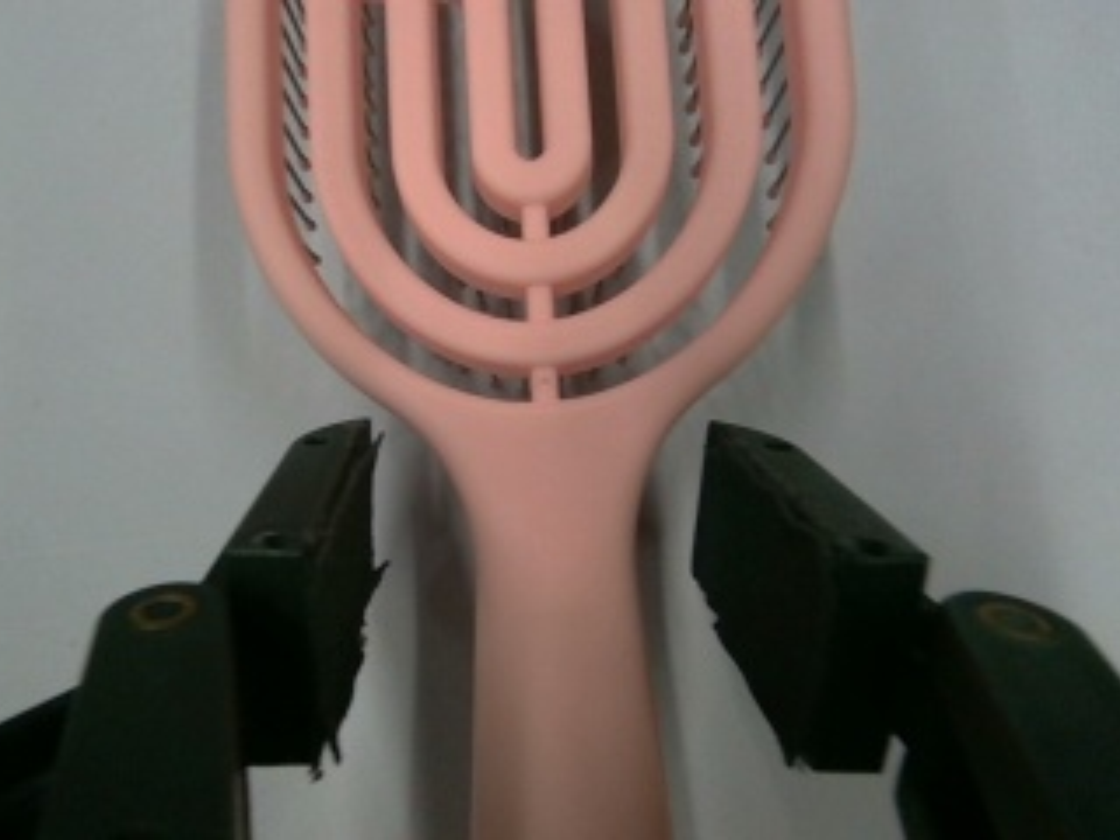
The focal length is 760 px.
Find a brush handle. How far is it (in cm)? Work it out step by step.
Location: (568, 754)
Endpoints: (476, 635), (640, 627)
Size in pixels = √((640 - 476)² + (635 - 627)²) = 164 px
True size ≈ 2.0 cm
Distance from the camera = focal length × true size / size in pixels = 760 × 2.0 / 164 = 9.3 cm
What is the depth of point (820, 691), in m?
0.07
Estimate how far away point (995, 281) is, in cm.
12.4
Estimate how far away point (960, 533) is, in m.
0.12
